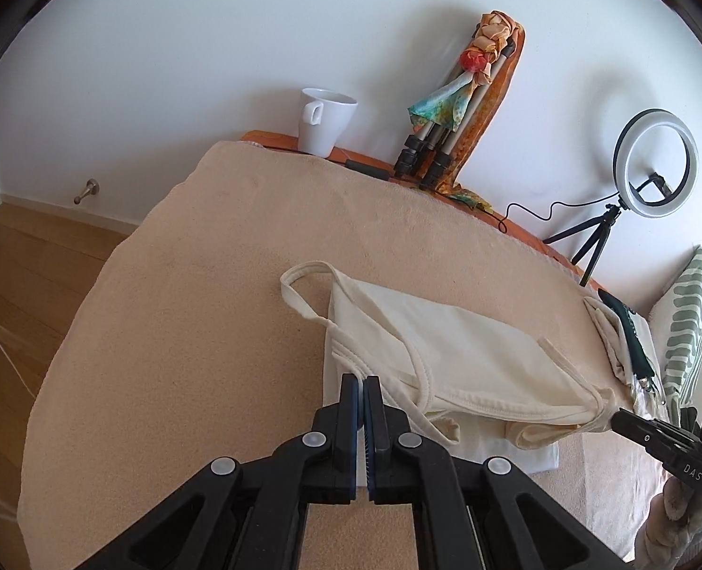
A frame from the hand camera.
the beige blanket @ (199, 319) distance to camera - 184 mm.
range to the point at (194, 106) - 402 mm.
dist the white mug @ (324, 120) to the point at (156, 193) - 455 mm.
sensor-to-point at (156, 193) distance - 543 mm.
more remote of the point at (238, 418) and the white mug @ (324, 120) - The white mug @ (324, 120).
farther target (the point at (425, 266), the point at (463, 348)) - The point at (425, 266).
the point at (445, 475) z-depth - 58 mm.
